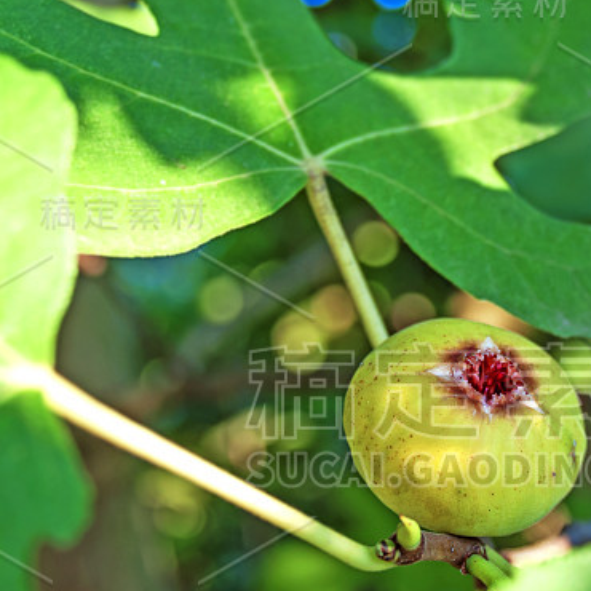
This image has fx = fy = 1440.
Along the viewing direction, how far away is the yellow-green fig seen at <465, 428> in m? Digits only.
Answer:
0.266
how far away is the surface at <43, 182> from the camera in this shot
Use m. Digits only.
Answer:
0.257
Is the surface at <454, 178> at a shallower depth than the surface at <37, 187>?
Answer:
No
